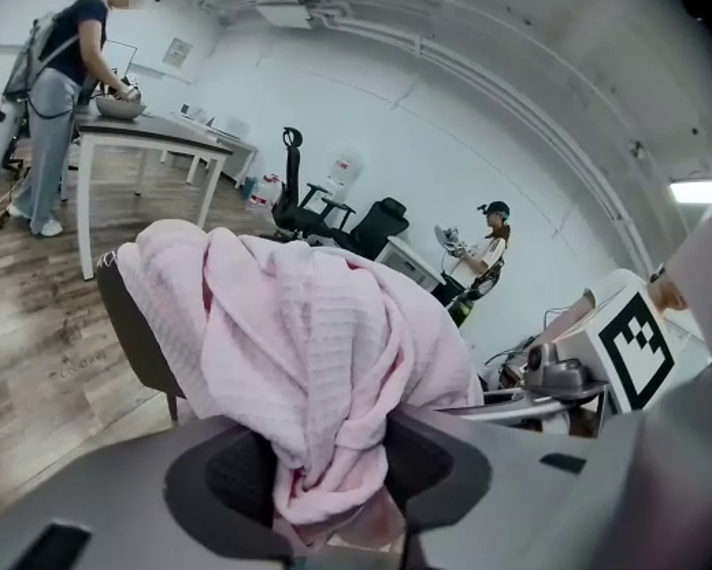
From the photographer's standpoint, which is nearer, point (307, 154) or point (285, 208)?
point (285, 208)

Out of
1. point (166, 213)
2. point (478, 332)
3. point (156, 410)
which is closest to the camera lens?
point (156, 410)

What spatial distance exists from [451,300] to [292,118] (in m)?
3.04

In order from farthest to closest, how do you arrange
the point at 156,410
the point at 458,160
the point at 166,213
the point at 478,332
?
the point at 478,332 → the point at 458,160 → the point at 166,213 → the point at 156,410

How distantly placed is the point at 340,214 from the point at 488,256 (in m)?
1.66

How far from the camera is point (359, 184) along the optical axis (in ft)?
7.99

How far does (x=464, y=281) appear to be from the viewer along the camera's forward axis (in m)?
1.71

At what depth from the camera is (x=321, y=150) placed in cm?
243.9

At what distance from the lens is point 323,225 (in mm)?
1903

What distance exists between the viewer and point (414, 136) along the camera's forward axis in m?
2.17

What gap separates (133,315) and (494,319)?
299.8cm

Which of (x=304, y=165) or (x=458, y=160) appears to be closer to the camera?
(x=458, y=160)

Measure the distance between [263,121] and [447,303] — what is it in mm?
3452

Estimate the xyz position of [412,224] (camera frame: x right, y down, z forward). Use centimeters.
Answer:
(66.6, -71.1, 238.9)

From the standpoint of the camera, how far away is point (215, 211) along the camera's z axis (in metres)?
1.85

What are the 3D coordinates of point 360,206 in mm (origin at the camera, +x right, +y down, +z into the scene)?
(71, -964, 2488)

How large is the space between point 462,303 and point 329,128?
2585 mm

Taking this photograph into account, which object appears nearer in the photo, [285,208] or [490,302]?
[285,208]

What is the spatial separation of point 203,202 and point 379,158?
2030 mm

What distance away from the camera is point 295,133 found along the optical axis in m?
1.40

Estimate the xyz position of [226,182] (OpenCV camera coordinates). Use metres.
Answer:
(-1.976, -1.670, 2.737)

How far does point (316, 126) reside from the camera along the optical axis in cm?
237.8

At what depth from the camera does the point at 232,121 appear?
6.703 ft
